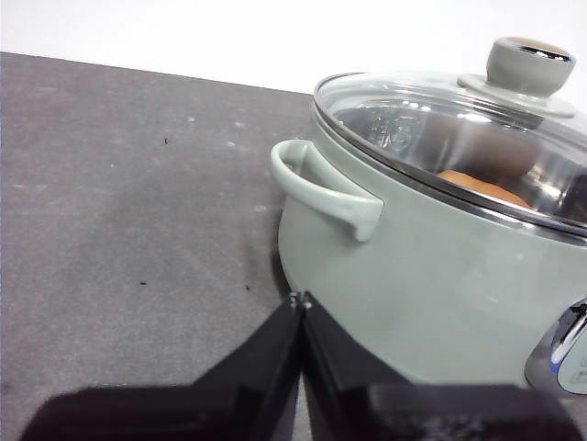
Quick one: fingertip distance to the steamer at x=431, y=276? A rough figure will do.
80 millimetres
